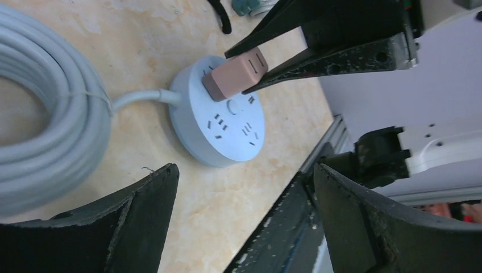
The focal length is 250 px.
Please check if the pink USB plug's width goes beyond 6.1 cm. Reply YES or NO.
NO.
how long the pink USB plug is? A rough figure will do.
6 cm.
